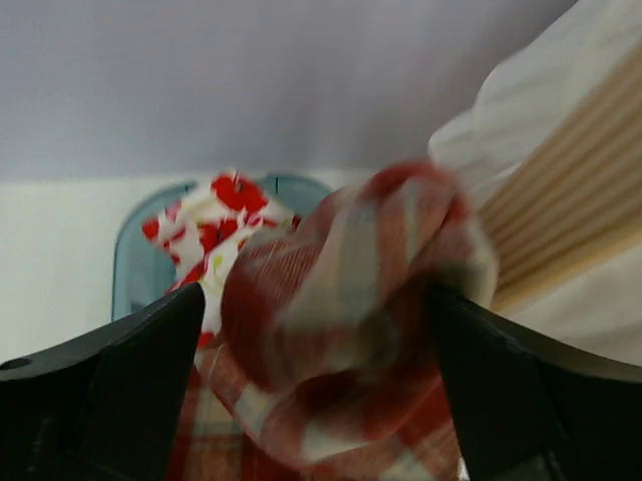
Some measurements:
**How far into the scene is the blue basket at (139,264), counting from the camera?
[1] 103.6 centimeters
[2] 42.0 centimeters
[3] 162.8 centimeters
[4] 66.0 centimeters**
2

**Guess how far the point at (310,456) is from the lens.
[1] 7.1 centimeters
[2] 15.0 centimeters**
2

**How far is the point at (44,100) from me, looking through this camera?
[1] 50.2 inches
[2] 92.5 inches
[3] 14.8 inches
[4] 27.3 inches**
3

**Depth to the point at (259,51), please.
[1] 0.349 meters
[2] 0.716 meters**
1

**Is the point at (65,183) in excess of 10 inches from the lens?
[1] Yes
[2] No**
1

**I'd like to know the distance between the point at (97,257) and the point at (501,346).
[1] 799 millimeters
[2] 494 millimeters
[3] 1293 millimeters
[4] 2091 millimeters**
2

